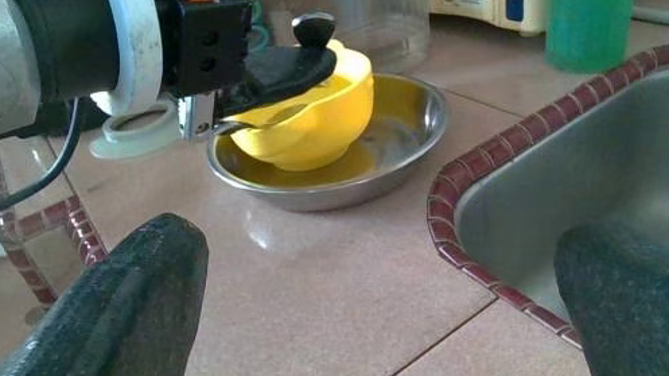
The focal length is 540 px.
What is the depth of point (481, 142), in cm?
36.5
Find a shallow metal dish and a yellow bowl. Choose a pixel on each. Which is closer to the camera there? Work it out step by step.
Shallow metal dish: pixel (408, 123), depth: about 37.9 cm
Yellow bowl: pixel (303, 132), depth: about 32.5 cm
Depths: 32.5 < 37.9
Closer to the camera: yellow bowl
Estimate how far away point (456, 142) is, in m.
0.367
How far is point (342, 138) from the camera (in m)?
0.341
